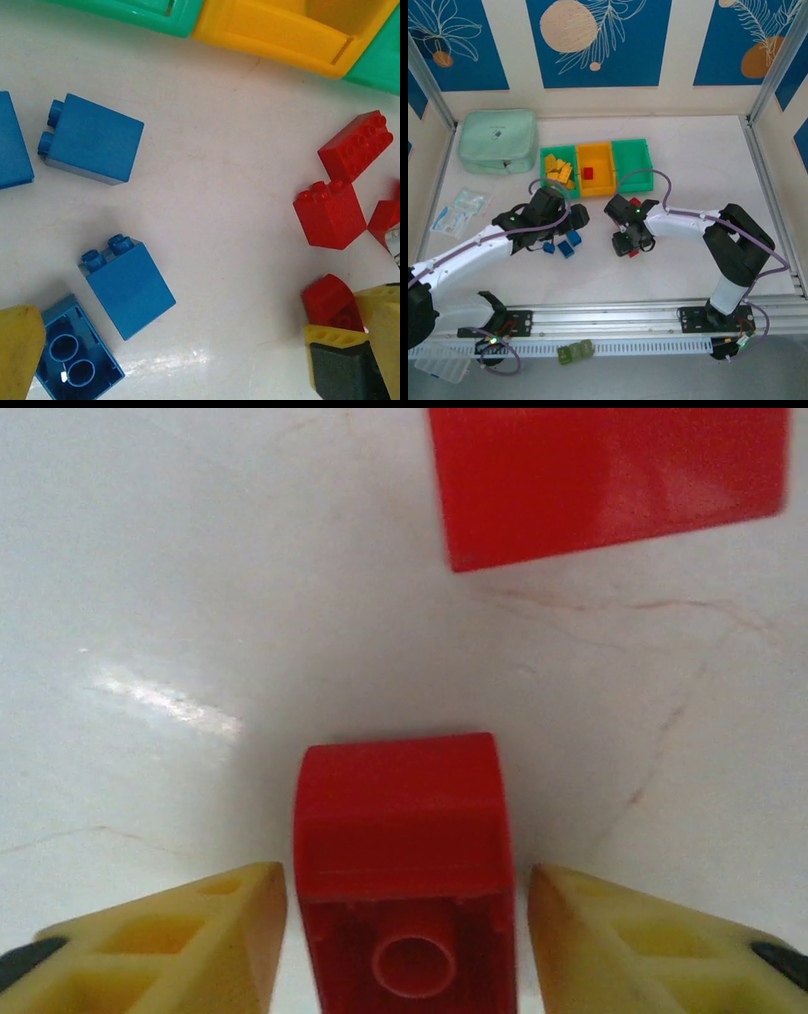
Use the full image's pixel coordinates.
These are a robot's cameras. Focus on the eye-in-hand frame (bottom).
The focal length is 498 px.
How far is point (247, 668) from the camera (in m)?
0.086
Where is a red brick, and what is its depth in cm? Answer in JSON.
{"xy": [404, 839], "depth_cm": 7.2}
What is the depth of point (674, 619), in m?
0.079
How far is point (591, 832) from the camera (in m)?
0.092
